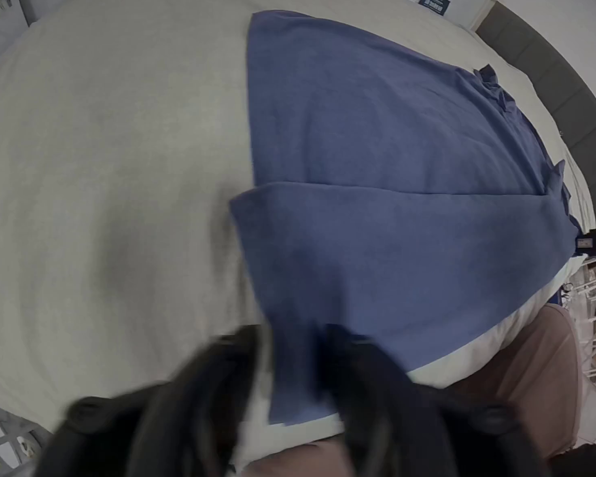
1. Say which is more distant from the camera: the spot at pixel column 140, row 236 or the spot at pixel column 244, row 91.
the spot at pixel column 244, row 91
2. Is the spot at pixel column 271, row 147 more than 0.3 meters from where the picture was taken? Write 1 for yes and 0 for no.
0
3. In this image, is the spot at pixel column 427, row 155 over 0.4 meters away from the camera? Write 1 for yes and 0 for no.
0
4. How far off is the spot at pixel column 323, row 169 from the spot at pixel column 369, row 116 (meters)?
0.090 meters
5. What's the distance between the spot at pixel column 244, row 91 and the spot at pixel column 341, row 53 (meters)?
0.144 meters
